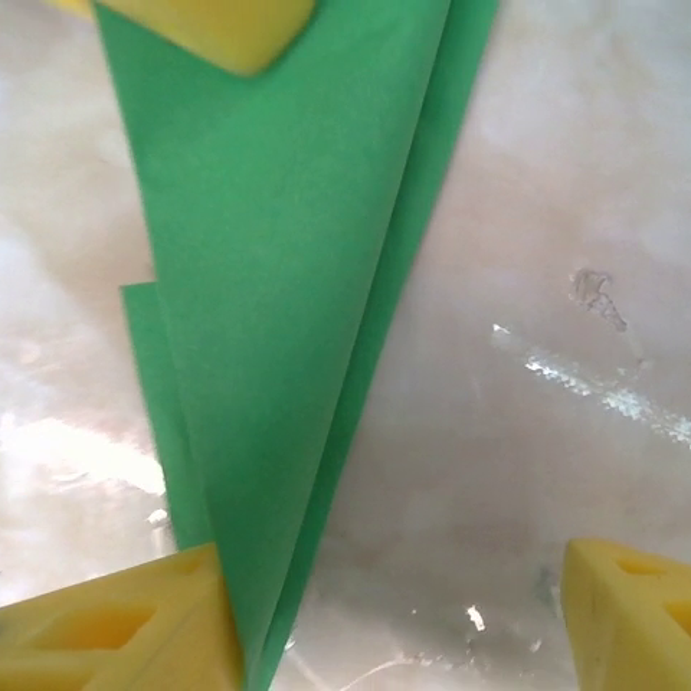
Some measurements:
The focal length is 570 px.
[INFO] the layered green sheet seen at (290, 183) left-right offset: 1.9 cm to the left
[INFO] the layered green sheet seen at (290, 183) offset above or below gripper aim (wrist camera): 5.7 cm up
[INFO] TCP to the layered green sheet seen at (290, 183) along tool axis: 2.4 cm
